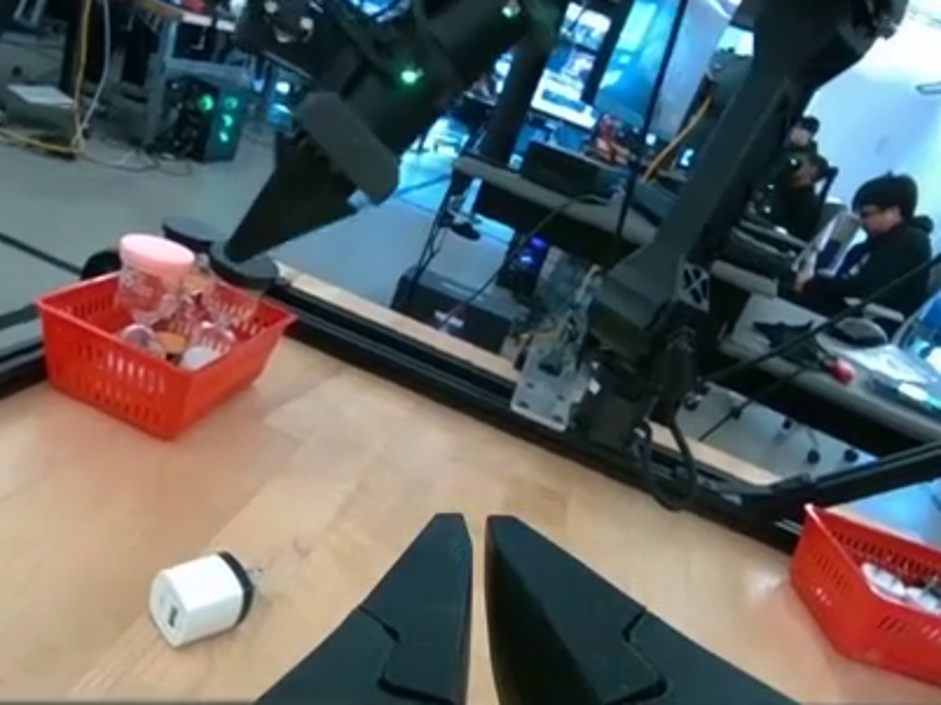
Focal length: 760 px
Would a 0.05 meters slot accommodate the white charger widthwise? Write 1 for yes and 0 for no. 1
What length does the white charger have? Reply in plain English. Roughly 0.046 meters.
